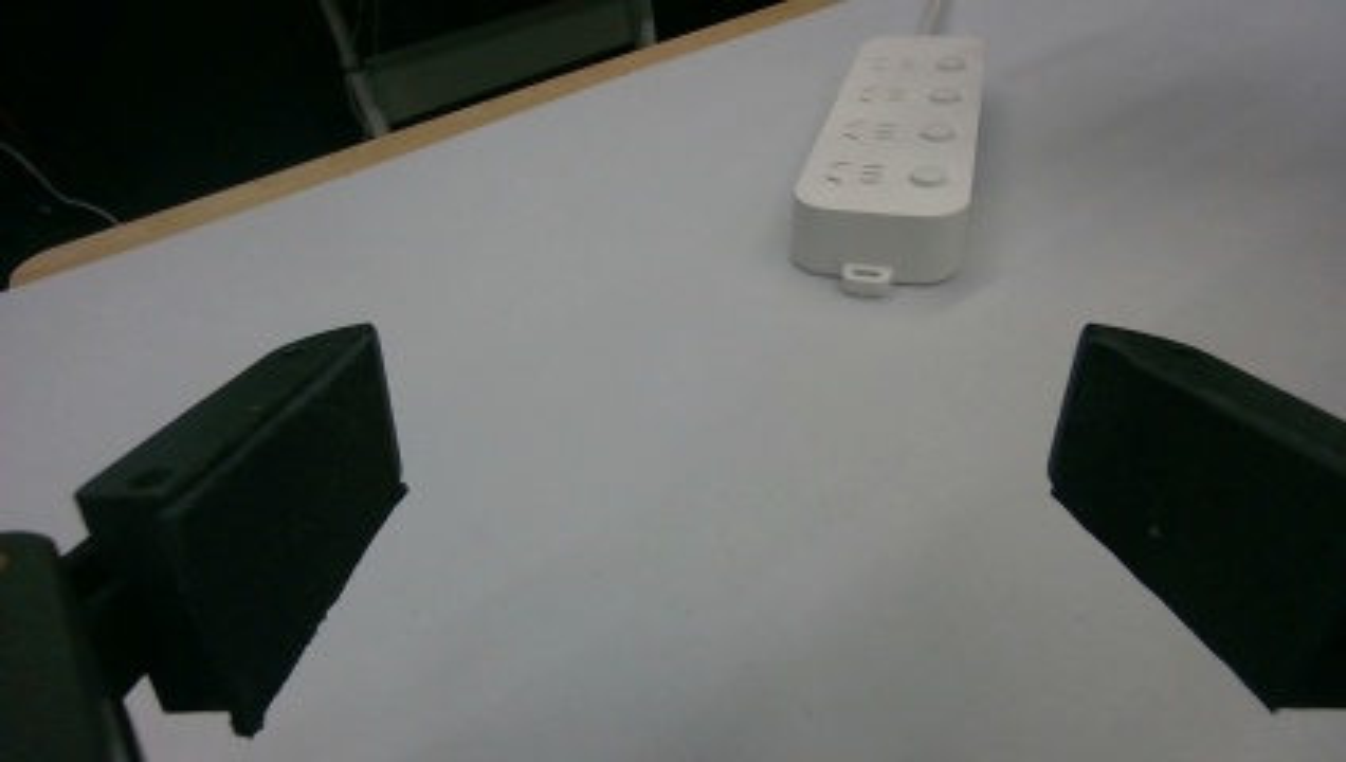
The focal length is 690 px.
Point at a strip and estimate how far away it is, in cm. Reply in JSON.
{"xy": [890, 157], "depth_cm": 29.5}
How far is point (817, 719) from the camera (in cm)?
16.0
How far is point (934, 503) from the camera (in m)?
0.20
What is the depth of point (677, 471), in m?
0.22
